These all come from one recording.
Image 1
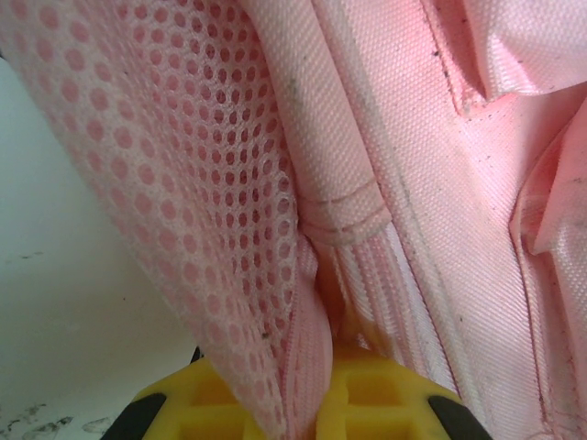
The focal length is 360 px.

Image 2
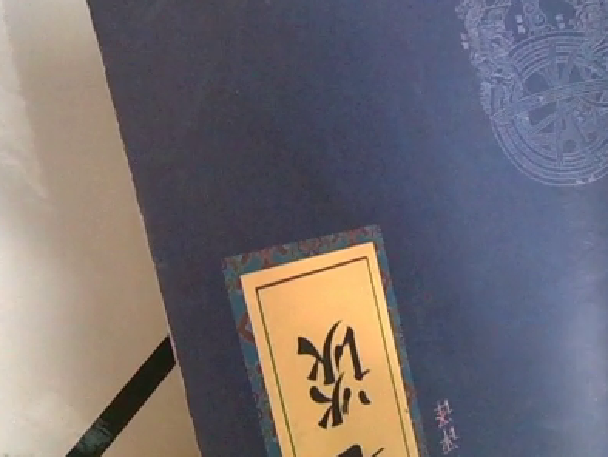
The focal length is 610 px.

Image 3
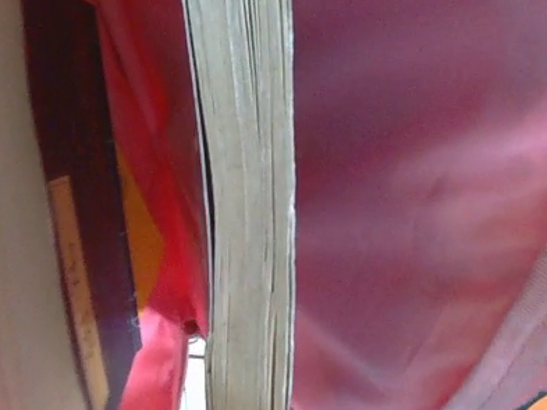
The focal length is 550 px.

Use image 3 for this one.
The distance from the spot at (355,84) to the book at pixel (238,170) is 9.2 cm.
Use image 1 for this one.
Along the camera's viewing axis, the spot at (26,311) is 9.3 cm out.
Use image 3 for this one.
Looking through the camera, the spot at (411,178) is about 14.6 cm away.
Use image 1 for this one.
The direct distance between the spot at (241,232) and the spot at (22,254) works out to 6.3 cm.
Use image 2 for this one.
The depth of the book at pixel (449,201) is 10.3 cm.
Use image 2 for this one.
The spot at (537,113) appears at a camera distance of 11.5 cm.
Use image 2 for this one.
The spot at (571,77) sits 11.6 cm from the camera.
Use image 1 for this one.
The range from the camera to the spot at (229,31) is 7.9 cm.
